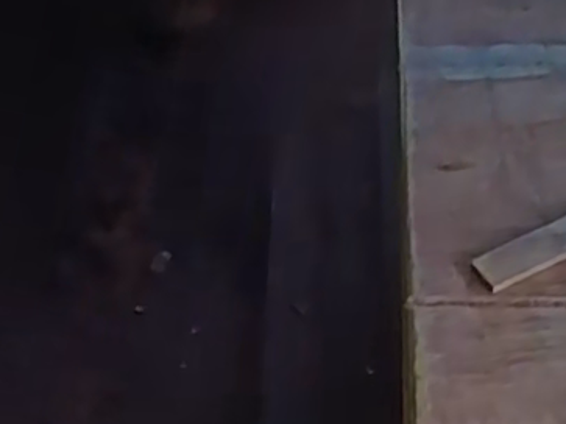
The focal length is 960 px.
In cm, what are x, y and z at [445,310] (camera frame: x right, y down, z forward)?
(9.1, 5.5, 53.4)

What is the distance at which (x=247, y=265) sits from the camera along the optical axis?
165.4cm

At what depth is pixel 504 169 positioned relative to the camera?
606 mm

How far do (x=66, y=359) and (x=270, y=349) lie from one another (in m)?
0.329

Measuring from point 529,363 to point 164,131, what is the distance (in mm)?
1291

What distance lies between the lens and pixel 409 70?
2.206 feet

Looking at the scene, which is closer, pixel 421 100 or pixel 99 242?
pixel 421 100

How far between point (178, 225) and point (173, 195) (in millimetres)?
58

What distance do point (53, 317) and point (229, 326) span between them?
309 millimetres

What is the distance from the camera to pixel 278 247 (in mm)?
1638

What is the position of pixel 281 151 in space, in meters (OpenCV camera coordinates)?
(-0.003, -0.106, 1.714)

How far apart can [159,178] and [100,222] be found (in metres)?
0.127

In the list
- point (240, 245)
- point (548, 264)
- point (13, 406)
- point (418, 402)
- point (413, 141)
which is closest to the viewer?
point (418, 402)

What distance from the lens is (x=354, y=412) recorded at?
4.934ft

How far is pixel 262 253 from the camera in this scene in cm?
166.4

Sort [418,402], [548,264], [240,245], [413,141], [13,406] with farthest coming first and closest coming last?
1. [240,245]
2. [13,406]
3. [413,141]
4. [548,264]
5. [418,402]

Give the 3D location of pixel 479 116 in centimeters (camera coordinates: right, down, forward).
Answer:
(13.2, -6.4, 64.4)

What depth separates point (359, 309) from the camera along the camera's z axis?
157.9 cm

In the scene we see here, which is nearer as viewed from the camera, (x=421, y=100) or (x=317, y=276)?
(x=421, y=100)

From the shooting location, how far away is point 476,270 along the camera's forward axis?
0.546 m

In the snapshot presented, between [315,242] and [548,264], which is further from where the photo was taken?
[315,242]

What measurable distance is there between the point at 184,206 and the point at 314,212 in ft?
0.736

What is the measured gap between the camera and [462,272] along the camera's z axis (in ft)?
1.797
